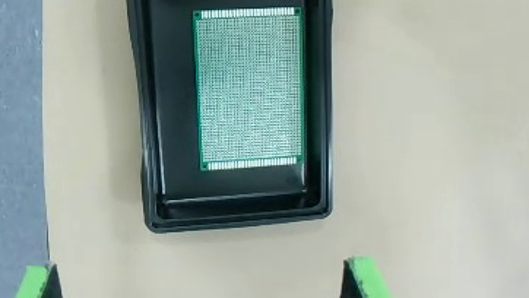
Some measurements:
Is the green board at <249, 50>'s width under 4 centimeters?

No

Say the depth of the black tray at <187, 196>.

Roughly 0.400 meters from the viewpoint.

